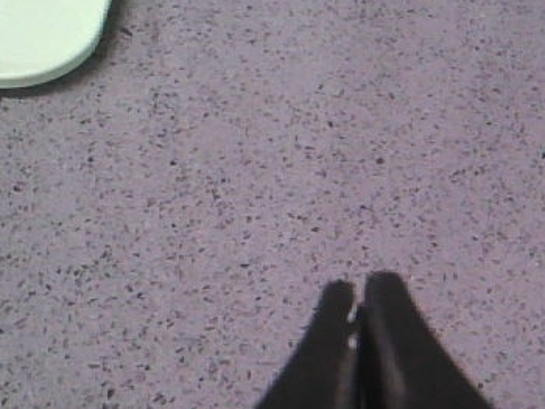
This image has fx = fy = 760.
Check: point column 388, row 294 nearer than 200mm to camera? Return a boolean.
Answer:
True
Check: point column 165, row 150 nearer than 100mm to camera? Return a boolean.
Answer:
False
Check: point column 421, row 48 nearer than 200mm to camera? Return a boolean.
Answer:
False
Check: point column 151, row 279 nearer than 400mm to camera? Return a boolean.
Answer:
True
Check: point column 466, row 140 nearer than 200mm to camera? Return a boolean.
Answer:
False
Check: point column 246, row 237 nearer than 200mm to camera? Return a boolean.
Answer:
False
